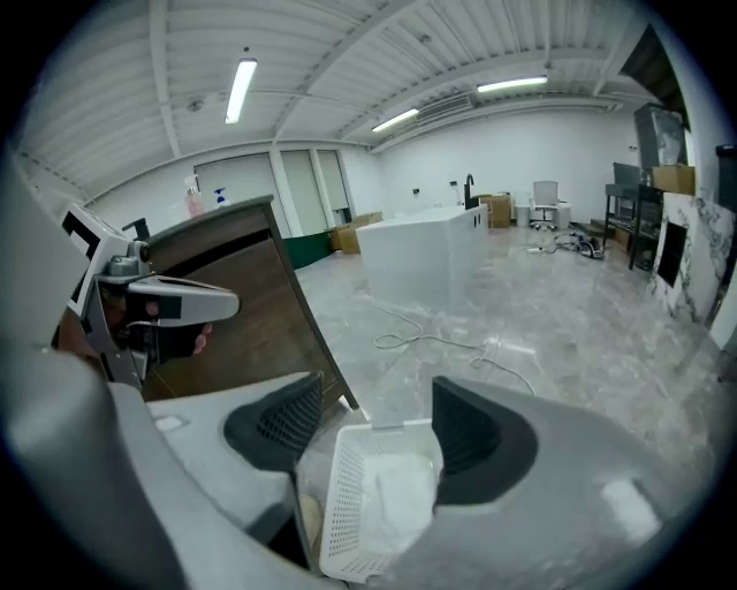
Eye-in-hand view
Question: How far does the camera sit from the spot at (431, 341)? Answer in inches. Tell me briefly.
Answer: 34.6 in, roughly.

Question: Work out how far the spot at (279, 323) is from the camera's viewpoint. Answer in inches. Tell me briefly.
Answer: Somewhere near 15.1 in.

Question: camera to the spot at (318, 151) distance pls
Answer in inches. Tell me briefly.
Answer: 144.9 in from the camera.

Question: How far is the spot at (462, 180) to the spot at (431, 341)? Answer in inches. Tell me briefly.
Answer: Best guess: 178.8 in.

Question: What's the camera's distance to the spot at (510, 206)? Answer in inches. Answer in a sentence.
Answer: It's about 122.8 in away.

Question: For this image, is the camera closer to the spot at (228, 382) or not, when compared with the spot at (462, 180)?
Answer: yes

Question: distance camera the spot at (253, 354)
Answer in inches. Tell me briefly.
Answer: Approximately 13.6 in.

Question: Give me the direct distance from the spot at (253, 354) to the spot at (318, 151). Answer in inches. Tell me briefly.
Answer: 200.9 in or so.

